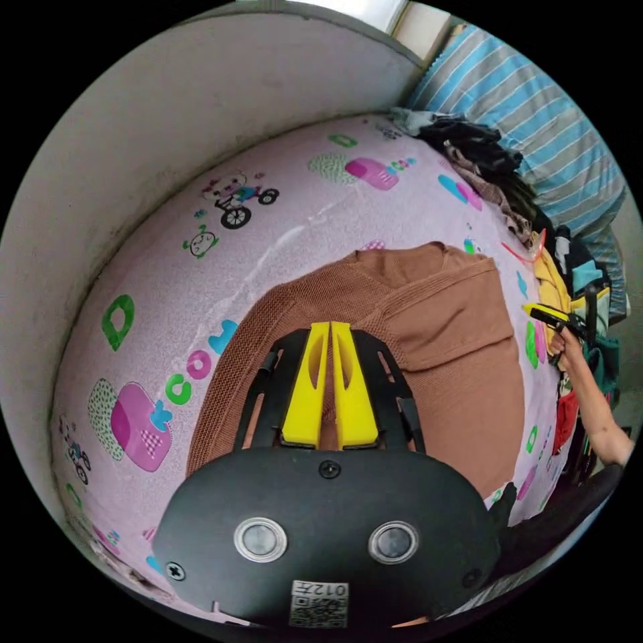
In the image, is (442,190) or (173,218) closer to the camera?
(173,218)

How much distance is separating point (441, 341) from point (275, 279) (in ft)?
0.941

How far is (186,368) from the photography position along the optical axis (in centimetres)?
21.8

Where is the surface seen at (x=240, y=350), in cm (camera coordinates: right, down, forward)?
(-10.7, 2.9, 22.8)

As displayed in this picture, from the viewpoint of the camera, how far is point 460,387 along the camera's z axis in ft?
0.901

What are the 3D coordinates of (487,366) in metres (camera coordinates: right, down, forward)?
(0.343, 0.081, 0.301)

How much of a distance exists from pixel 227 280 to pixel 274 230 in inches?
4.54

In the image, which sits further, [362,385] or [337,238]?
[337,238]

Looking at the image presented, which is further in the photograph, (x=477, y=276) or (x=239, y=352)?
(x=477, y=276)

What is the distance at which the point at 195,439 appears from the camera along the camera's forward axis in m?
0.192

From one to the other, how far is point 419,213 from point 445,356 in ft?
1.050

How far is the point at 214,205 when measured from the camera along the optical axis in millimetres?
278

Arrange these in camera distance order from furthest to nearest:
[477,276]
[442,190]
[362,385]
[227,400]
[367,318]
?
[442,190] > [477,276] > [367,318] > [227,400] > [362,385]

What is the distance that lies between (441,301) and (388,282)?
0.109 meters

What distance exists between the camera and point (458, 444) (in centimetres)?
25.1

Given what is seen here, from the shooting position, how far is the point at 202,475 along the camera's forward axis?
4.1 cm

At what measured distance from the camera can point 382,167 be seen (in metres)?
0.381

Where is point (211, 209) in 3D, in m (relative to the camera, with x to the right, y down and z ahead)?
(-0.212, -0.223, 0.275)

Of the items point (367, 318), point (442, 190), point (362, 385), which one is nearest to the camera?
point (362, 385)

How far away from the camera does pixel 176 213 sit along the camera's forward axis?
26.3 cm

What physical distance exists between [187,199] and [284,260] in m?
0.275

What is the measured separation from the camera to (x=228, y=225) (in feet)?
0.895

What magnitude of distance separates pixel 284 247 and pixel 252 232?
0.212 feet
